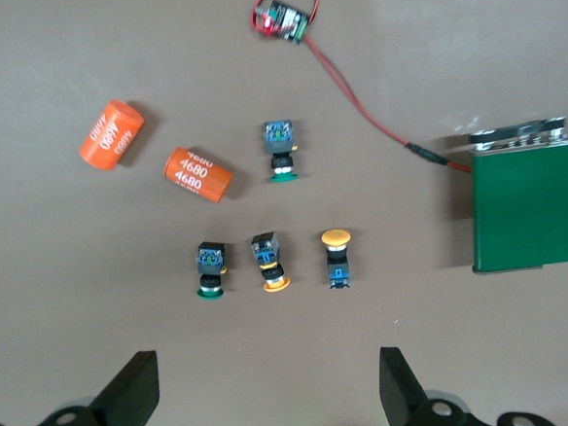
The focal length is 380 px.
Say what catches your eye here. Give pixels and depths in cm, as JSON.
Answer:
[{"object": "small circuit board", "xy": [281, 22], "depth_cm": 45.7}]

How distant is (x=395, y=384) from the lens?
12.3 cm

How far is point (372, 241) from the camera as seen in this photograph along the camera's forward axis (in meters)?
0.54

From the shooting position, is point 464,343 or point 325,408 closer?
point 464,343

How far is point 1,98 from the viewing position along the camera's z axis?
20.12 inches

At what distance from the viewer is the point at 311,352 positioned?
23.50 inches

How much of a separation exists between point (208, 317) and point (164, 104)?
321mm

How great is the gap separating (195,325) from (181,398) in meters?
0.15

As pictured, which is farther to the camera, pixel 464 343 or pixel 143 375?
pixel 464 343

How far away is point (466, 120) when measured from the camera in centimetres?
48.4

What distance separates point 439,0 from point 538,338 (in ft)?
1.68

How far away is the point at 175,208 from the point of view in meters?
0.54

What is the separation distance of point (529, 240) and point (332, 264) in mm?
247

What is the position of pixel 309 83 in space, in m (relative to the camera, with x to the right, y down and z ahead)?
(0.033, -0.167, 0.484)

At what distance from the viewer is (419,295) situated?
1.832 ft

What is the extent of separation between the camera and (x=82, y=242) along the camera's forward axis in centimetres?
56.5

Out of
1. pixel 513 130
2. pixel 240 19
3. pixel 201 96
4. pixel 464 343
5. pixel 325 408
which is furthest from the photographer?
pixel 325 408

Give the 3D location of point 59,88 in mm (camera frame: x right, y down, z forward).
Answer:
(-296, -165, 504)
